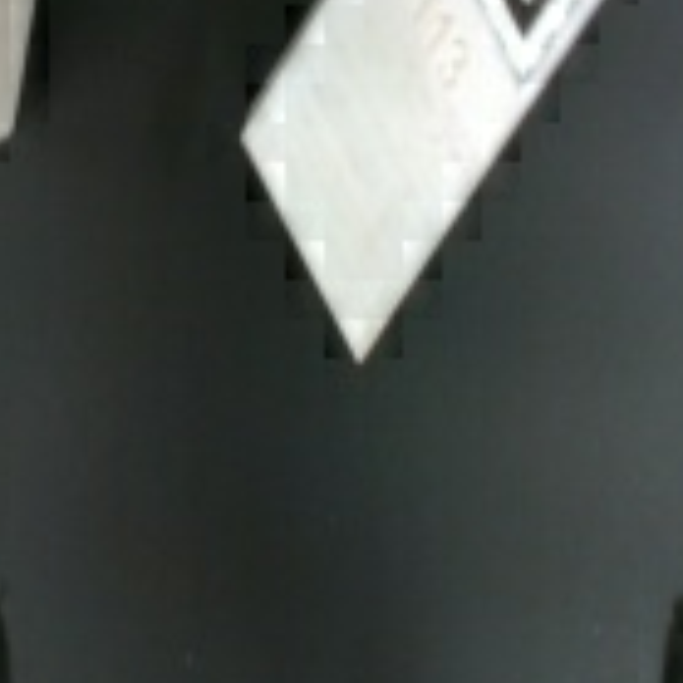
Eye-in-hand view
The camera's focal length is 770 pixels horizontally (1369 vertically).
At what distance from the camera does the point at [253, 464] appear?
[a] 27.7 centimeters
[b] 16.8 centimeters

b

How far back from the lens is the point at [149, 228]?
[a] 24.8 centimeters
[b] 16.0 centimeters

b

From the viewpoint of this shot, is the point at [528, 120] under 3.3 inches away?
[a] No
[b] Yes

a

